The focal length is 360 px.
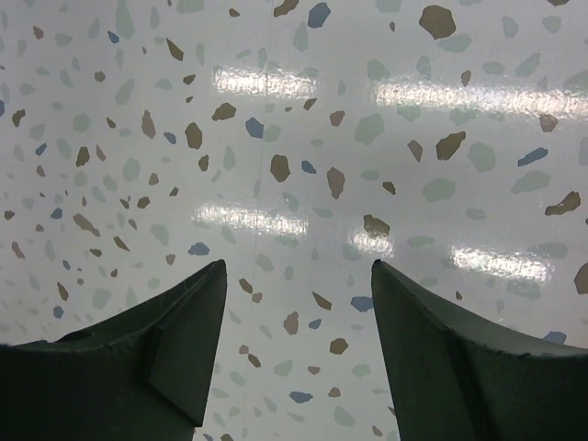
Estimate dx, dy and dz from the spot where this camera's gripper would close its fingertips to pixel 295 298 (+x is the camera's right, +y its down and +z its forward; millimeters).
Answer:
(-3, 37, 125)

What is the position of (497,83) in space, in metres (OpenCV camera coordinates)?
(0.111, -0.081, 0.203)

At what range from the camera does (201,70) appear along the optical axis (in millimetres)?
252

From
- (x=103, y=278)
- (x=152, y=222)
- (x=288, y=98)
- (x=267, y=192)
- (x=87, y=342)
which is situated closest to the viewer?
(x=87, y=342)

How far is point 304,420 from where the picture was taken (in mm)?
300

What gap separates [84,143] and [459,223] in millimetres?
296

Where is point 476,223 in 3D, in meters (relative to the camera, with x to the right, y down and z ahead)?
(0.109, -0.002, 0.225)

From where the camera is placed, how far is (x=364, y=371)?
0.894 feet

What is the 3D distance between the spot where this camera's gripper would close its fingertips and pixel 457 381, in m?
0.088

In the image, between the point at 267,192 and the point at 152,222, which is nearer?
the point at 267,192

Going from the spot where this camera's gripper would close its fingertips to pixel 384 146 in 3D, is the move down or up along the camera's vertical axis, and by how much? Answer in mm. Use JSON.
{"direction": "up", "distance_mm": 68}

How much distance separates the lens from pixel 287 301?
277mm

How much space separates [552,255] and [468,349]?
0.642ft

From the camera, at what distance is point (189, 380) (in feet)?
0.327

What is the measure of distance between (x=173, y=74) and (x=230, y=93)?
0.047 meters

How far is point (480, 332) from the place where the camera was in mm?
76

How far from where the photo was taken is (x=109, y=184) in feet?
0.983

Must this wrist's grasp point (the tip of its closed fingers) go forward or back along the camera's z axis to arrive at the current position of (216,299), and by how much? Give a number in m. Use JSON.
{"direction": "back", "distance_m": 0.020}

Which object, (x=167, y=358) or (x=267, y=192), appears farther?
(x=267, y=192)

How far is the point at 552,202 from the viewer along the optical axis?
8.25 inches

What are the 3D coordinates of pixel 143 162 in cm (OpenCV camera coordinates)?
(-12.5, -5.1, 28.4)

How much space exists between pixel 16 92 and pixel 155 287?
0.669 ft

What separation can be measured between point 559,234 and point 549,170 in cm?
3.9

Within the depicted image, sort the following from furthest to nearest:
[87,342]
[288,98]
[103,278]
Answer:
[103,278], [288,98], [87,342]

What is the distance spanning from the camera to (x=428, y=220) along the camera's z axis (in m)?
0.233

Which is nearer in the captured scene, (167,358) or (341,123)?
(167,358)

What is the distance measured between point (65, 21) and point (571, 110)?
1.154ft
